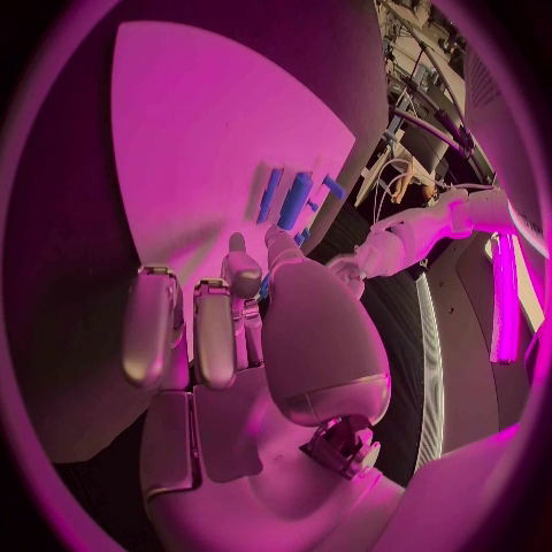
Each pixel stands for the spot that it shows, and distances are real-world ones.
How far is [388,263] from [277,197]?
0.993ft

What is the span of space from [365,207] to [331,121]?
2.445m

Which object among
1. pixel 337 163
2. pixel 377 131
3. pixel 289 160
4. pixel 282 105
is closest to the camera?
pixel 282 105

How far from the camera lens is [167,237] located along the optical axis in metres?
0.099

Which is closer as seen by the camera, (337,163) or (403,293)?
(337,163)

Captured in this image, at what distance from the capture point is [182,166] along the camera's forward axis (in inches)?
3.02

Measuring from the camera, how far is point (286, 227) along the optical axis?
0.196 meters

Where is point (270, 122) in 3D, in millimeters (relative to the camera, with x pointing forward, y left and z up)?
(104, 1, 101)

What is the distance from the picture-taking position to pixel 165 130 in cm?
5.5

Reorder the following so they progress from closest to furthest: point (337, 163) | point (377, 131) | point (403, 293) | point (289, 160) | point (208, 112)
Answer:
1. point (208, 112)
2. point (289, 160)
3. point (337, 163)
4. point (377, 131)
5. point (403, 293)

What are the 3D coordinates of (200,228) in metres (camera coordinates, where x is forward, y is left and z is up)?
(0.123, 0.061, 0.033)

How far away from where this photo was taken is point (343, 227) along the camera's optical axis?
6.218 feet

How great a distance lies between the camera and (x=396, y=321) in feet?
4.556

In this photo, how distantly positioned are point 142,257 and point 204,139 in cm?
7.7

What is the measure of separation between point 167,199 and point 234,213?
72mm

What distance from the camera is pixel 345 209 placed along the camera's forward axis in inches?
83.09

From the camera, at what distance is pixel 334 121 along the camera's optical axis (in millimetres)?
164

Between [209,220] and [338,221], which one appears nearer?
[209,220]

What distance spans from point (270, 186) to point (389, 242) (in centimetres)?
31.0

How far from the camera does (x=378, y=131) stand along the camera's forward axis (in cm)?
36.8

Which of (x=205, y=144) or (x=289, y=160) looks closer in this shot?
(x=205, y=144)

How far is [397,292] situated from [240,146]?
234.0 centimetres

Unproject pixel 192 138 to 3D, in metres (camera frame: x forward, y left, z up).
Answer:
(0.070, 0.046, 0.065)
